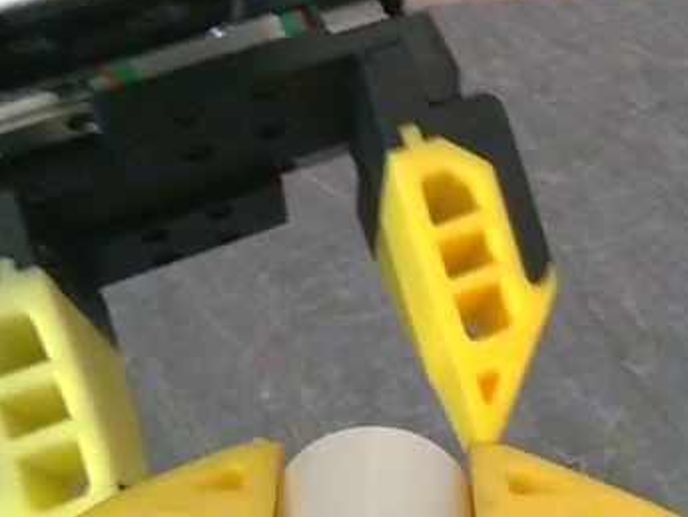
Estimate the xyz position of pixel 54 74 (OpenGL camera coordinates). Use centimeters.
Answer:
(-4.1, 2.6, -11.1)

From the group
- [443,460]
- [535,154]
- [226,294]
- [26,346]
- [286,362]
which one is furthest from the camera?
[535,154]

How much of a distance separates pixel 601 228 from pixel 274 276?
0.207 m

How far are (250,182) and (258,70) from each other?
0.133 feet

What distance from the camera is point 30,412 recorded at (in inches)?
5.68

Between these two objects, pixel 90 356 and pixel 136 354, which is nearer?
pixel 90 356

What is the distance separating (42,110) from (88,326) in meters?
0.043

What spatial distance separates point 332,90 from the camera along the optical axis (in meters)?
0.162

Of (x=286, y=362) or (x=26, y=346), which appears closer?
(x=26, y=346)

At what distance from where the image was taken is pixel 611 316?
17.30 inches

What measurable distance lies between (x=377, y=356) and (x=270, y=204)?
244 mm

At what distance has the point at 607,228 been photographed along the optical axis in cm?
48.6

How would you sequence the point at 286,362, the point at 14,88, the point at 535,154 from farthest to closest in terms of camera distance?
the point at 535,154, the point at 286,362, the point at 14,88

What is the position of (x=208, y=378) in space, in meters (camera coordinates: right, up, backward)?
(-0.070, -0.062, -0.417)

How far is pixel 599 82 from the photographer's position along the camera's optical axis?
0.597 metres

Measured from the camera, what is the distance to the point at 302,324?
17.31 inches

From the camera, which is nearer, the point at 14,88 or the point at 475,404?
the point at 14,88

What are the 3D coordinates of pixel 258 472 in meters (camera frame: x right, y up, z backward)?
(-0.009, -0.022, -0.084)

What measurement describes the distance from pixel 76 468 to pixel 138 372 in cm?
28.3

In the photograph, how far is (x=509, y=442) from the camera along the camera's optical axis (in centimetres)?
38.8

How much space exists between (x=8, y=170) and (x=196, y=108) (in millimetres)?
42

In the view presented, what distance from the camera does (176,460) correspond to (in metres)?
0.387

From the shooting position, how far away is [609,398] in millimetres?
403
